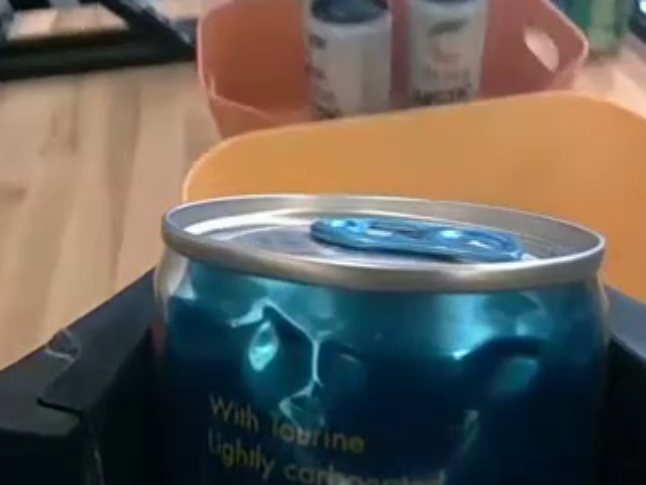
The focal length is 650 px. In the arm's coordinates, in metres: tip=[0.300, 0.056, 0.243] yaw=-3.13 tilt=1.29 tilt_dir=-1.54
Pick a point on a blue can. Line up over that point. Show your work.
Blue can: pixel (386, 354)
Spot straight below the gripper: below the image
Gap right in the image ~ 0.000 m
Gap up in the image ~ -0.042 m (measured parallel to the ground, though from here the point appears above the landing spot)
Image right, in the arm's axes = (cos(yaw), sin(yaw)) = (cos(-3.13), sin(-3.13)) = (-1.000, -0.012)
Image up, in the arm's axes = (-sin(yaw), cos(yaw)) = (0.012, -1.000)
Move = gap right * image right + gap up * image up = 0.000 * (-1.000, -0.012) + (-0.042) * (0.012, -1.000) = (-0.001, 0.042) m
Goal = tip + move = (0.300, 0.056) + (-0.001, 0.042) = (0.299, 0.098) m
Length of the move = sqrt((-0.001)**2 + 0.042**2) = 0.042 m
Lined up before the move (within 0.02 m)? 0.042 >= 0.02, so no
